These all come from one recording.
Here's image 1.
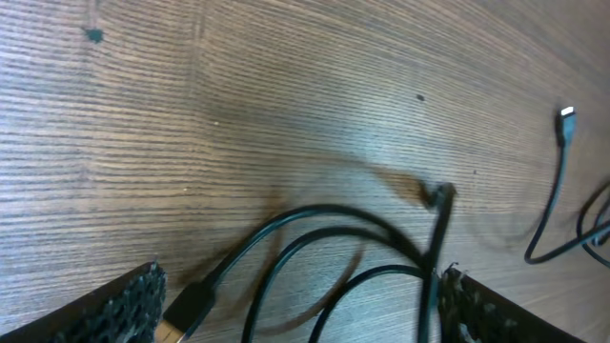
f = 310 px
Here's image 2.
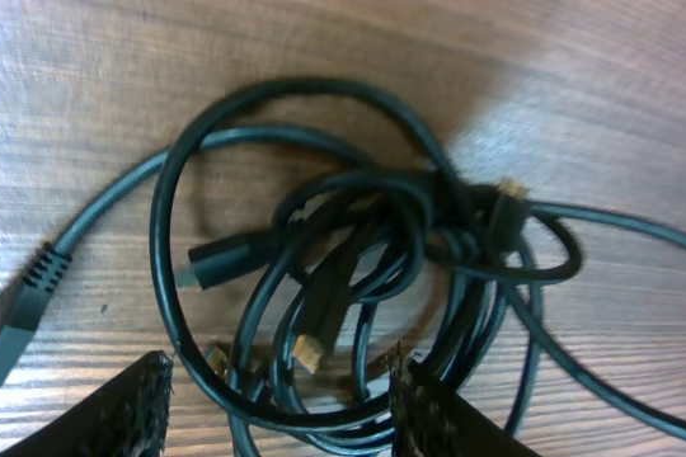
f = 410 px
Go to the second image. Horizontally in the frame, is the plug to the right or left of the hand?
left
